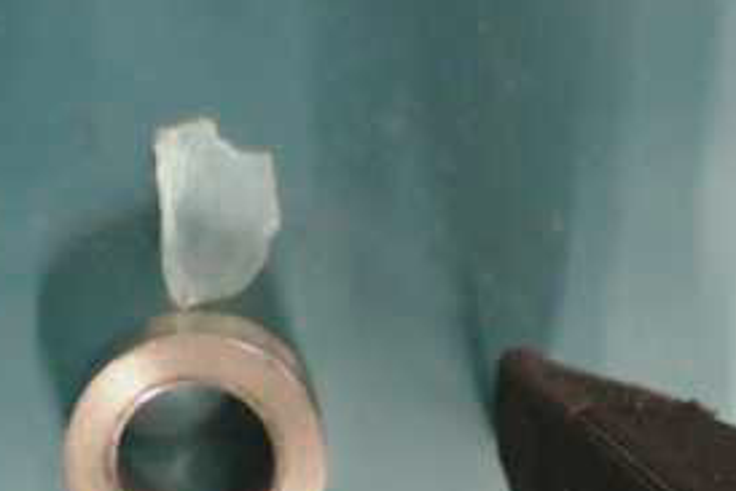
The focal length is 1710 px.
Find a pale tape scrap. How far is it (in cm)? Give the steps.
Pixel: (213, 210)
Opposite edges: (212, 118), (224, 298)
Size in the image = sqrt((224 - 212)^2 + (298 - 118)^2) = 180 px
Actual size: about 1.7 cm
Distance = focal length * actual size / size in the image = 1710 * 1.7 / 180 = 16.1 cm
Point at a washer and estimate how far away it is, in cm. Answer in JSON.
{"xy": [197, 444], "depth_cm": 16.4}
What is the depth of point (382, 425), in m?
0.163
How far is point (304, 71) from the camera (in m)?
0.154
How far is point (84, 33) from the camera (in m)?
0.153
